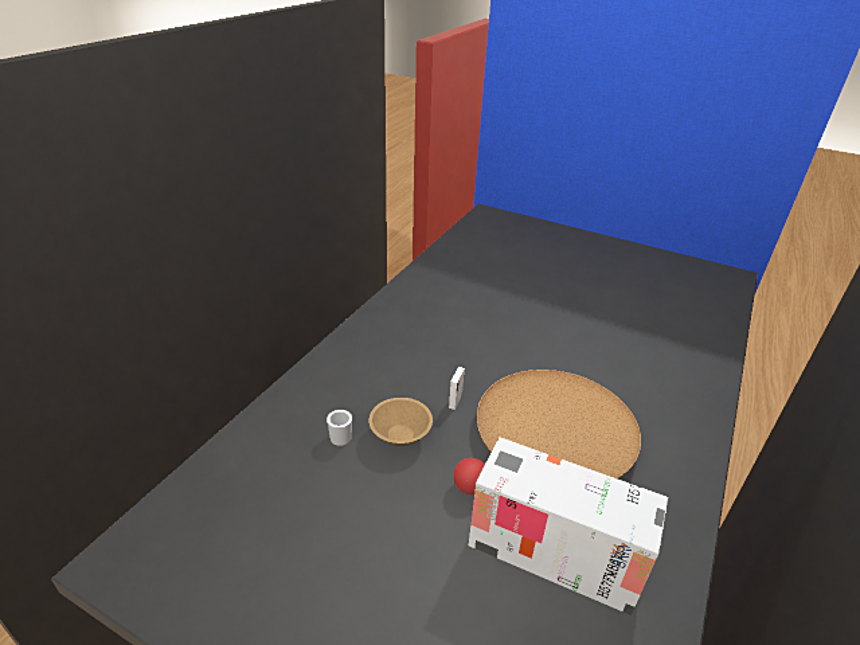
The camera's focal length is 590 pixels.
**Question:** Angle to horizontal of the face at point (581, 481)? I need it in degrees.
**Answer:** Around 0°.

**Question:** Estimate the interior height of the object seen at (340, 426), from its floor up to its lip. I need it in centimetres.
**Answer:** Around 3.2 centimetres.

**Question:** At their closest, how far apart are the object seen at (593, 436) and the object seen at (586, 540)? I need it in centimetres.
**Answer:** Around 3.3 centimetres.

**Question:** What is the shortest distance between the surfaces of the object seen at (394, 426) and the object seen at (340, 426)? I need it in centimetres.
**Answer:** Around 2.2 centimetres.

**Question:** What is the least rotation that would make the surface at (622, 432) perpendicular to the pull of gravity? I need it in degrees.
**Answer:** Around 26°.

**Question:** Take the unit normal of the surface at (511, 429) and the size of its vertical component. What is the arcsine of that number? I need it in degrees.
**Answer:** Around 90°.

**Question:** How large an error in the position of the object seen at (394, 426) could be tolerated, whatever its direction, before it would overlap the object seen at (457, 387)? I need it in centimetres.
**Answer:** Around 4.3 centimetres.

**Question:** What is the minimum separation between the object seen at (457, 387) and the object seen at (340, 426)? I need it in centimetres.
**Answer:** Around 13.9 centimetres.

